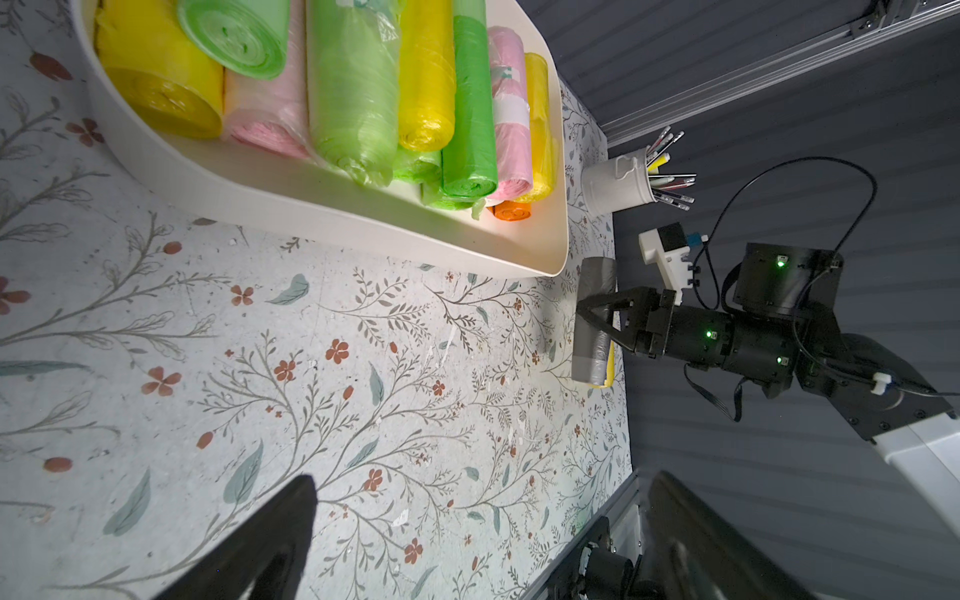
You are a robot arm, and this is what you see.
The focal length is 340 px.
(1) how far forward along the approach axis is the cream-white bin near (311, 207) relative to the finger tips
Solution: 9.7 cm
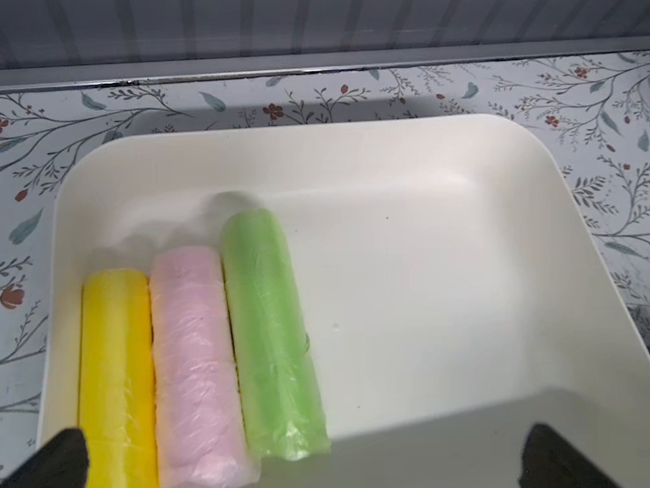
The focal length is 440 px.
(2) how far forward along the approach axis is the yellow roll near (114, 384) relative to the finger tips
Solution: 12.1 cm
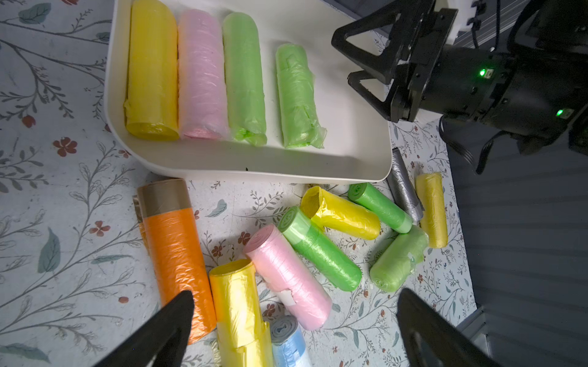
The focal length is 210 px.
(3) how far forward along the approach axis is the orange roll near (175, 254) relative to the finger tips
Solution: 8.3 cm
